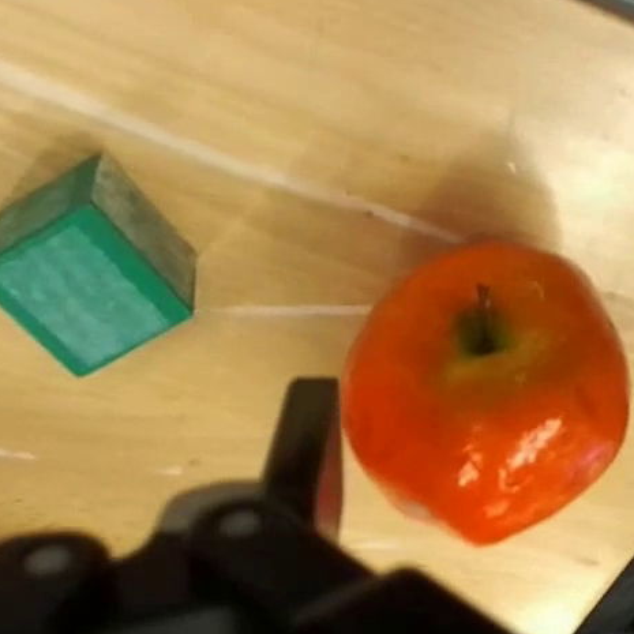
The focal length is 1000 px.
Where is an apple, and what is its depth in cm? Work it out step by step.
Location: (484, 393)
Edge pixels: (371, 477), (601, 304)
Size in pixels = √((601 - 371)² + (477 - 304)²) = 288 px
Physical size ≈ 7.4 cm
Distance from the camera = focal length × physical size / size in pixels = 1000 × 7.4 / 288 = 25.7 cm
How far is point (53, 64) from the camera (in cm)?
24.1
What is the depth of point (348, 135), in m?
0.265
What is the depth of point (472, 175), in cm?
27.7
